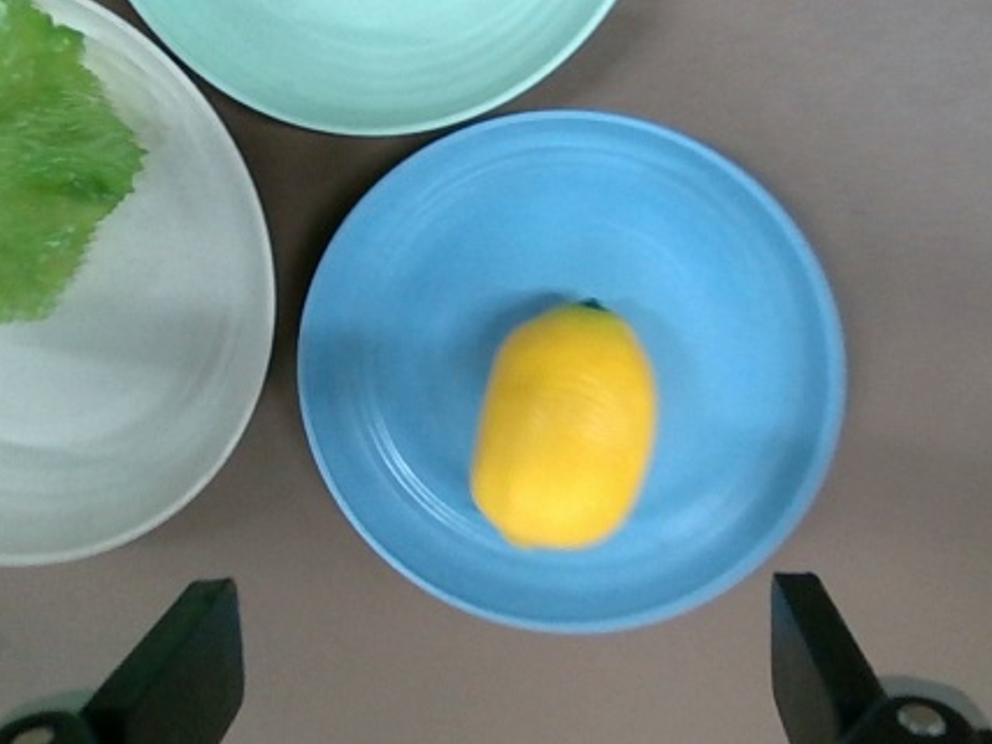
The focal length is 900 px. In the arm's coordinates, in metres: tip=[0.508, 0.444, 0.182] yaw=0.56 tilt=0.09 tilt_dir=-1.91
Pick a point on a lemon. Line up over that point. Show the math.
Lemon: pixel (568, 424)
Spot straight below the gripper: (559, 372)
Gap right in the image ≈ 0.003 m
Gap up in the image ≈ -0.016 m
Image right, in the arm's axes = (cos(yaw), sin(yaw)) = (cos(0.56), sin(0.56)) = (0.847, 0.531)
Image up, in the arm's axes = (-sin(yaw), cos(yaw)) = (-0.531, 0.847)
Move = gap right × image right + gap up × image up = 0.003 × (0.847, 0.531) + (-0.016) × (-0.531, 0.847) = (0.011, -0.012) m
Target = tip + move = (0.508, 0.444) + (0.011, -0.012) = (0.519, 0.432) m
Length of the move = √(0.011² + (-0.012)²) = 0.016 m
Lined up before moving (within 0.02 m)? 0.016 < 0.02, so yes
